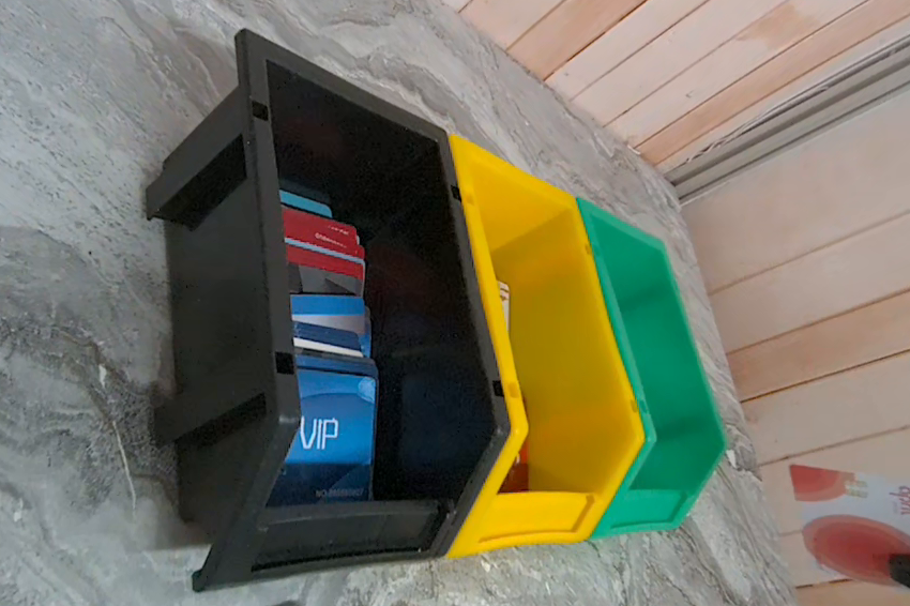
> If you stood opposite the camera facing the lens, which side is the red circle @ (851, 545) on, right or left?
left
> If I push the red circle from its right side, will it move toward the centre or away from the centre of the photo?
toward the centre
